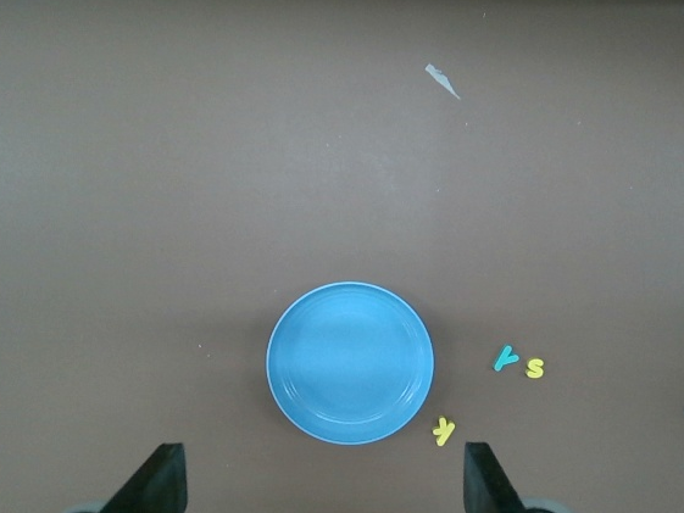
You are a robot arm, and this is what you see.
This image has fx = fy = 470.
Depth to the blue plate at 350,363, please. Use inches. Roughly is fine. Digits only. 23
How far does the camera sit from the spot at pixel 443,22? Use inches. Roughly is fine. Digits only. 22
depth of the spot at pixel 23,446
Use inches. Roughly is fine. Digits only. 23
Straight-line distance, the spot at pixel 443,22 to the blue plate at 350,363? Use inches. Roughly is fine. Digits only. 16
What's the depth to the spot at pixel 59,479? Use inches. Roughly is fine. Digits only. 23
Distance from camera to the spot at pixel 283,296: does it exceed 56 inches? Return a boolean. False
Checking: how far is the spot at pixel 601,291 from my camera right now? Use inches. Roughly is fine. Digits only. 22
Camera distance of the spot at pixel 662,289? Use inches. Roughly is fine. Digits only. 22
